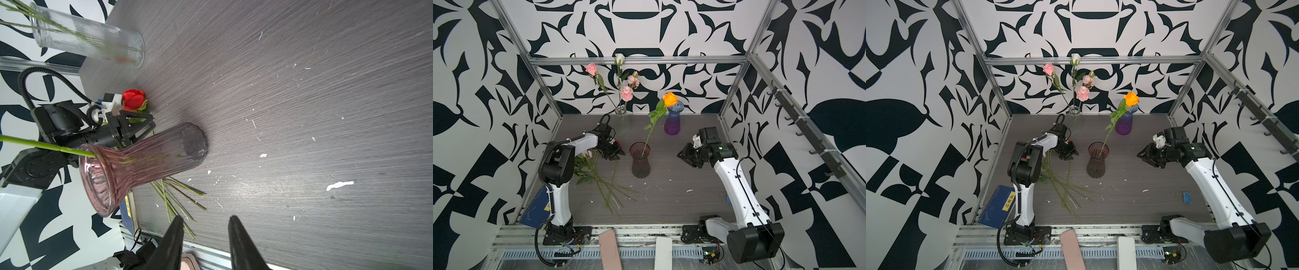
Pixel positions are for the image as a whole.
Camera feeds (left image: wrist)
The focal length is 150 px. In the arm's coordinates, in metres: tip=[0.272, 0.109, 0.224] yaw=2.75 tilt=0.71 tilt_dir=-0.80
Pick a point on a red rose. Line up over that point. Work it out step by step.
Red rose: pixel (133, 100)
Spot straight below the gripper: (281, 146)
Error right in the picture ~ -0.386 m
Error up in the picture ~ 0.076 m
Picture right, in the arm's axes = (cos(yaw), sin(yaw)) = (cos(2.75), sin(2.75)) = (-0.924, 0.382)
Picture up, in the arm's axes = (-sin(yaw), cos(yaw)) = (-0.382, -0.924)
Move = error right * picture right + error up * picture up = -0.386 * (-0.924, 0.382) + 0.076 * (-0.382, -0.924) = (0.328, -0.218) m
Goal = tip + move = (0.272, 0.109) + (0.328, -0.218) = (0.600, -0.109) m
Length of the move = sqrt(0.328**2 + (-0.218)**2) = 0.394 m
Lined up before moving (within 0.02 m)? 0.394 >= 0.02, so no
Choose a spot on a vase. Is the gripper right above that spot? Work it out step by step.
Vase: pixel (144, 158)
Spot straight below the gripper: (281, 146)
Error right in the picture ~ -0.160 m
Error up in the picture ~ -0.010 m
Picture right, in the arm's axes = (cos(yaw), sin(yaw)) = (cos(2.75), sin(2.75)) = (-0.924, 0.382)
Picture up, in the arm's axes = (-sin(yaw), cos(yaw)) = (-0.382, -0.924)
Move = error right * picture right + error up * picture up = -0.160 * (-0.924, 0.382) + (-0.010) * (-0.382, -0.924) = (0.152, -0.052) m
Goal = tip + move = (0.272, 0.109) + (0.152, -0.052) = (0.424, 0.057) m
Length of the move = sqrt(0.152**2 + (-0.052)**2) = 0.161 m
Lined up (within 0.02 m)? 0.161 >= 0.02, so no
